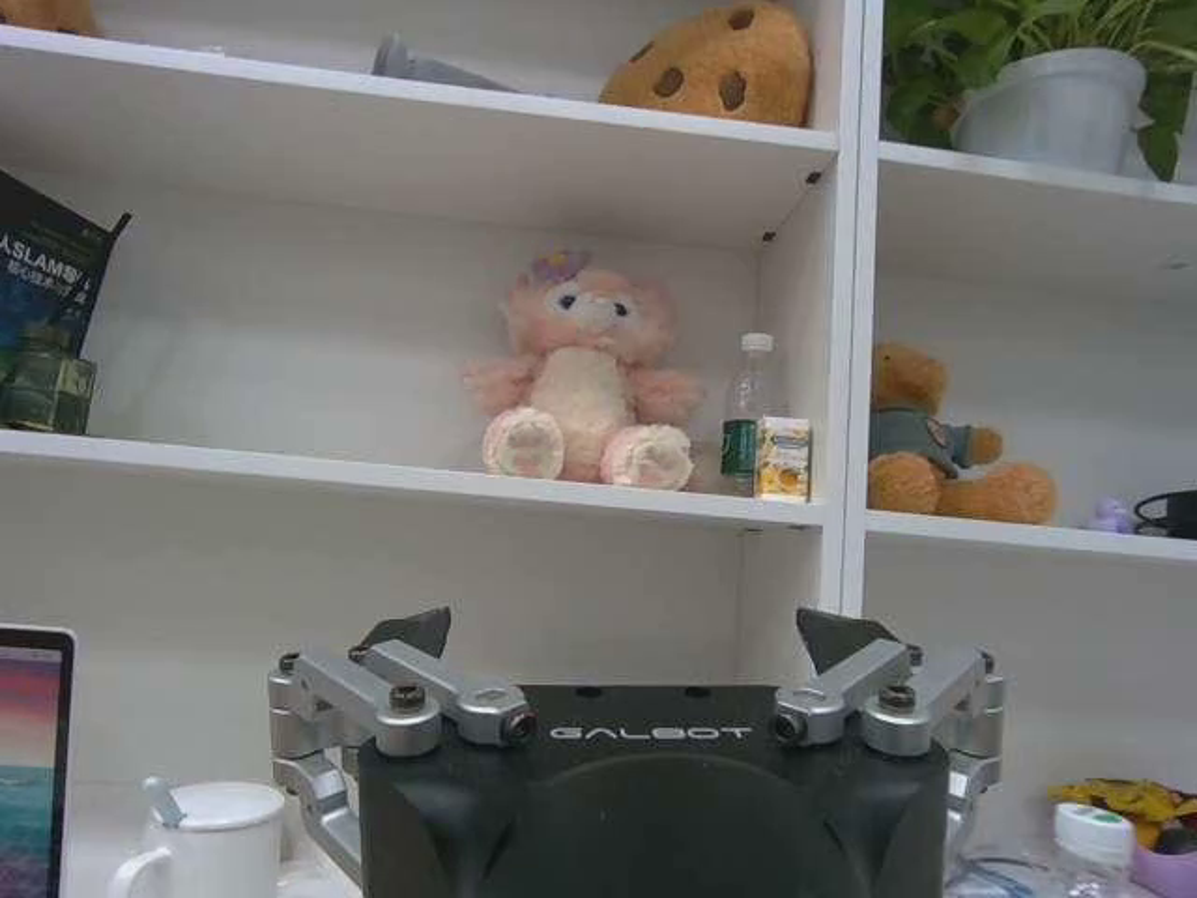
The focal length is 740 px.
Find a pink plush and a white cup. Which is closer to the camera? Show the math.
Pink plush: pixel (584, 410), depth ~ 71.5 cm
White cup: pixel (221, 852), depth ~ 46.8 cm
Comparison: 46.8 < 71.5
Answer: white cup
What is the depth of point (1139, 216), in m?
0.732
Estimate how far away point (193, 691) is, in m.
0.789
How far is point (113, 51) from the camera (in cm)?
62.5
